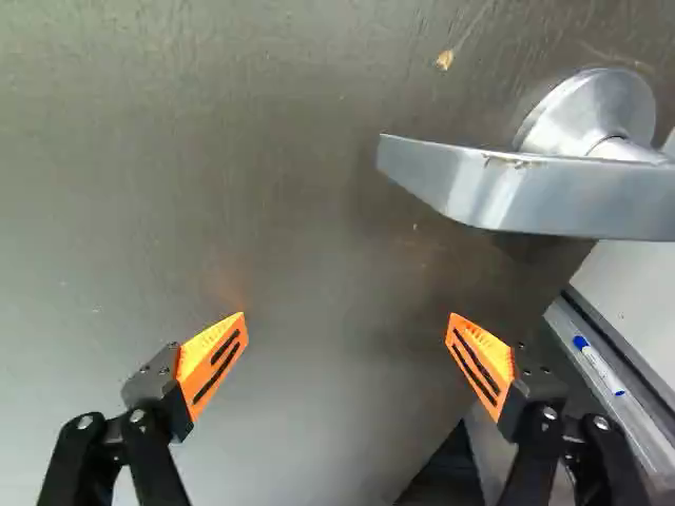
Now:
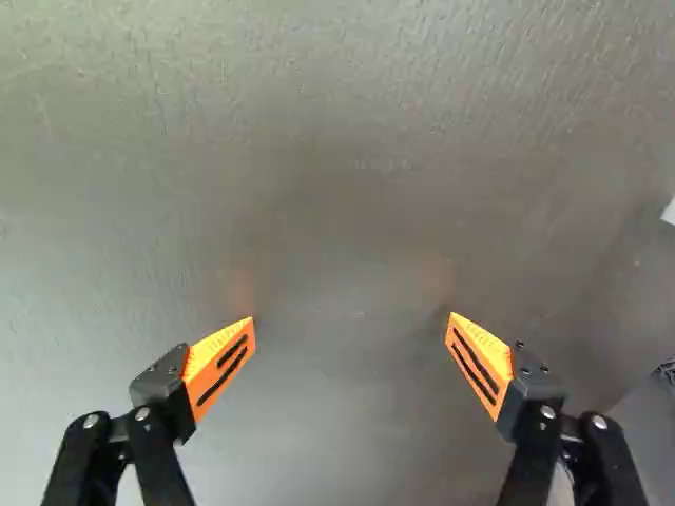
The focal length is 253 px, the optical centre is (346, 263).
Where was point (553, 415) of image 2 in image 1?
on the gripper
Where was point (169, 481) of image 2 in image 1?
on the gripper
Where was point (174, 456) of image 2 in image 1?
on the gripper
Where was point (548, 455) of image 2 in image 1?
on the gripper
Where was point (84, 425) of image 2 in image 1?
on the gripper
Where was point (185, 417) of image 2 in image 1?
on the gripper
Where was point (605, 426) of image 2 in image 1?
on the gripper
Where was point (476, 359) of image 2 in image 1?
on the gripper
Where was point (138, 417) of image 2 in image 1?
on the gripper
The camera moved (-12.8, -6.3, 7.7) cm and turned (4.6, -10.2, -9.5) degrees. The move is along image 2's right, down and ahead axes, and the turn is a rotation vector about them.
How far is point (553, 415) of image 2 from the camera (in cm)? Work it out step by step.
Same point in image 1: it moves with the camera, so can't triangulate
Estimated depth ≈ 10.3 cm
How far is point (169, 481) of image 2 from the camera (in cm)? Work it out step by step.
Same point in image 1: it moves with the camera, so can't triangulate
Estimated depth ≈ 7.9 cm
